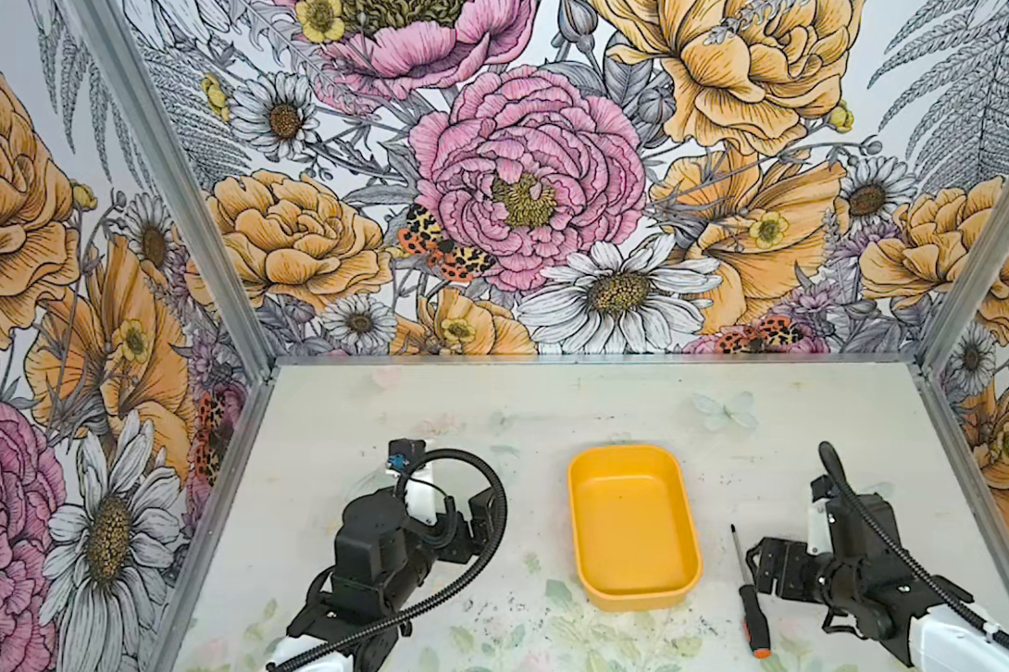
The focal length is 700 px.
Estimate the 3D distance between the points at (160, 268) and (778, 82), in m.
0.88
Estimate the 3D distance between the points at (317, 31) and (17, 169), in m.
0.37
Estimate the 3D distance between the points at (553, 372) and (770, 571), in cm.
56.9
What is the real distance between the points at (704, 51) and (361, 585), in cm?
75.7
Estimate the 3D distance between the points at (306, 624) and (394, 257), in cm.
66.9
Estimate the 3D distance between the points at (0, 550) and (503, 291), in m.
0.74
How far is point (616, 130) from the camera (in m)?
0.96
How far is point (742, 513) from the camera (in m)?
1.05
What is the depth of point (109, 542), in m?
0.87
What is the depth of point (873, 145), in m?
0.98
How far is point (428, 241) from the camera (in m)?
1.09
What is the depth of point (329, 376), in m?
1.23
